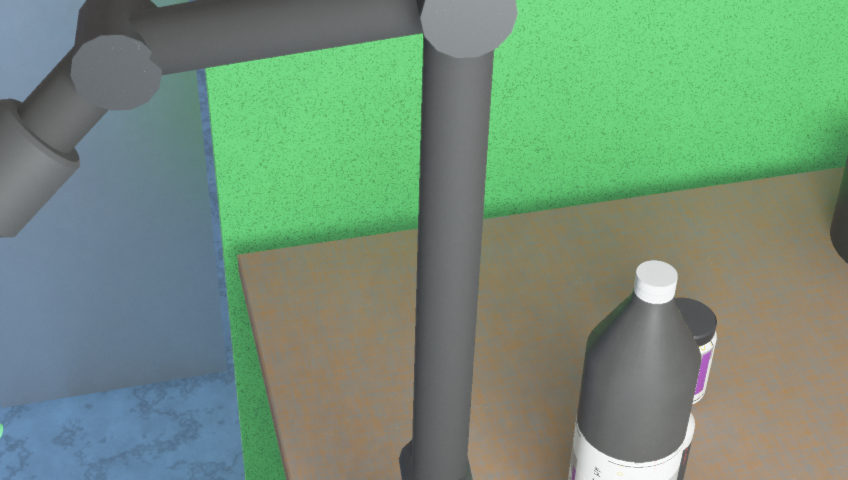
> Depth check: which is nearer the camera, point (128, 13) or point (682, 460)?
Point (128, 13)
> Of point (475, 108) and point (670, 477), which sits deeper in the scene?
Point (670, 477)
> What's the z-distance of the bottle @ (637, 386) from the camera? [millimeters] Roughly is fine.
984 millimetres
